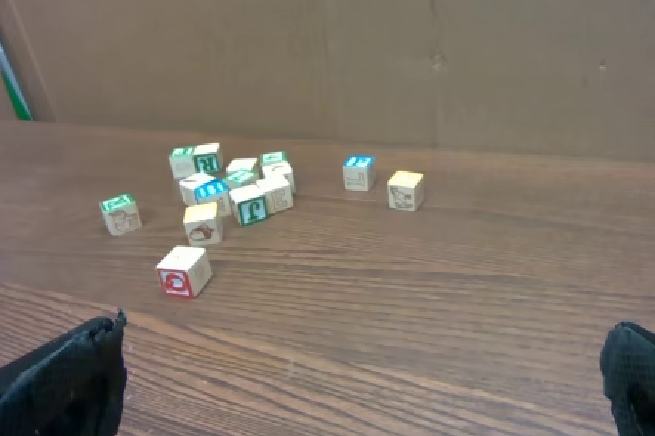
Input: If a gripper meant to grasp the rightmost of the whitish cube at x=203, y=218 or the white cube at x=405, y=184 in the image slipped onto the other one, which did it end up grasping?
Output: The whitish cube
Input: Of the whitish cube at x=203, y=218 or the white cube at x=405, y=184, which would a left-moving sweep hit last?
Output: The whitish cube
